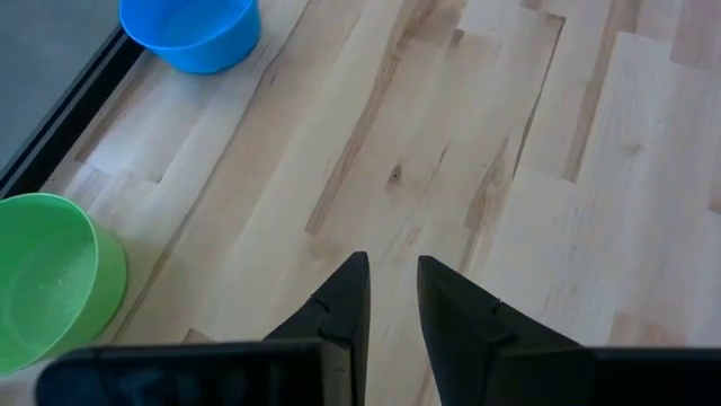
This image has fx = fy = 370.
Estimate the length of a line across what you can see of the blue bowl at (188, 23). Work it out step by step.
True size: about 10.3 cm
Opposite edges: (131, 36), (259, 36)
Size in the image = 259 - 131 = 128 px
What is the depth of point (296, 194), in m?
0.28
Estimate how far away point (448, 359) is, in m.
0.08
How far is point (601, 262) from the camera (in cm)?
24.9
